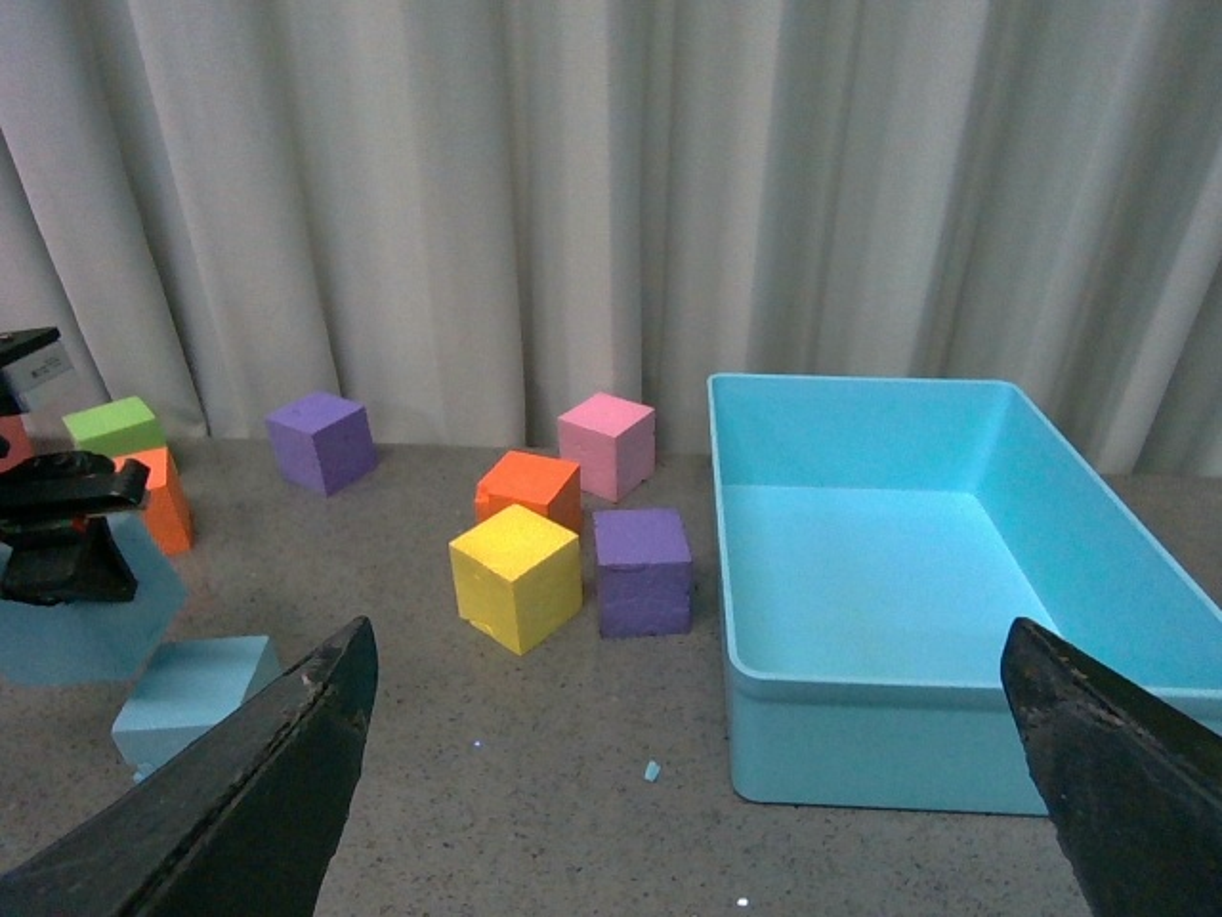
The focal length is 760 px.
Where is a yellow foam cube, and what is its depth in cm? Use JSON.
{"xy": [516, 564], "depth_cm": 45.6}
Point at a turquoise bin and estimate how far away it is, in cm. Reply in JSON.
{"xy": [902, 516], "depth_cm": 60.8}
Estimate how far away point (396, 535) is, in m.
0.595
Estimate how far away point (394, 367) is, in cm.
69.7
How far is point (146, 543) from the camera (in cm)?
36.4
